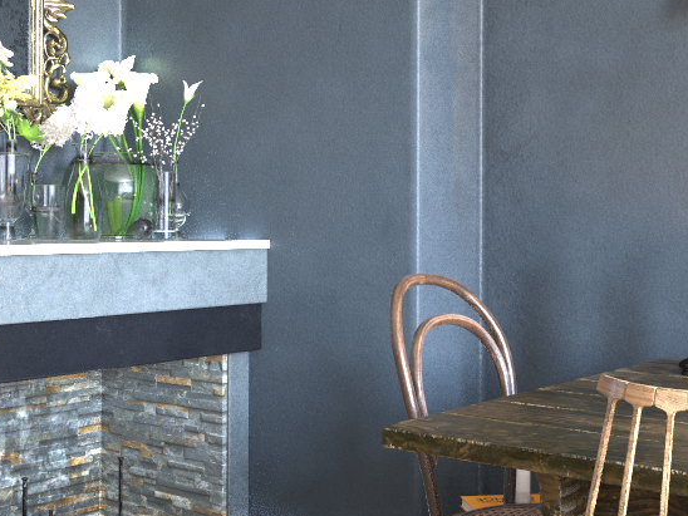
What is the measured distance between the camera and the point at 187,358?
2850 mm

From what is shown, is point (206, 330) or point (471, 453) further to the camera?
point (206, 330)

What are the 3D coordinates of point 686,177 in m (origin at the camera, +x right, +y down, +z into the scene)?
(0.80, -0.19, 2.64)

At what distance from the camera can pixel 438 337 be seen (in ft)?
9.30

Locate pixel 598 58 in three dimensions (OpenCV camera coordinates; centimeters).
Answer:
(63, -50, 277)

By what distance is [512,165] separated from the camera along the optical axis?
292 cm

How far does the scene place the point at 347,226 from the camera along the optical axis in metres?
2.88

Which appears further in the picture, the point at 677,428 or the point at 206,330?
the point at 206,330

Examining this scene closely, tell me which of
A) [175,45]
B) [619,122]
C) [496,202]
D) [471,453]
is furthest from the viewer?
[175,45]

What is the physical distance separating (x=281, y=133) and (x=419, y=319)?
0.65 meters

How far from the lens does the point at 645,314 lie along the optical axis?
271cm

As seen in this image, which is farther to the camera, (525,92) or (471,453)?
(525,92)

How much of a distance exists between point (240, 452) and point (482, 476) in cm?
66

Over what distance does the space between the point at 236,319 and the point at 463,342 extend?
0.61 meters

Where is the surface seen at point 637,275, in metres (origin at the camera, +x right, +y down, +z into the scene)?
(0.71, 0.04, 2.72)

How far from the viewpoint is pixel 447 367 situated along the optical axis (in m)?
2.87

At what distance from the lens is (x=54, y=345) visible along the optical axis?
8.25 ft

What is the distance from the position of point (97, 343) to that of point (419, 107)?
967 millimetres

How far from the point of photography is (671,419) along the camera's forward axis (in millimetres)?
1230

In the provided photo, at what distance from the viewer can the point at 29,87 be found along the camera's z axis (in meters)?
2.97

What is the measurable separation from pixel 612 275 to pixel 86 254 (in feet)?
4.17

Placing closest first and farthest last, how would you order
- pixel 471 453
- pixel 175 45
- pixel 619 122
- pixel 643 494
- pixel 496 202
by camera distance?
pixel 471 453 < pixel 643 494 < pixel 619 122 < pixel 496 202 < pixel 175 45

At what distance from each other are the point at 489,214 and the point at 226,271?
0.71 meters
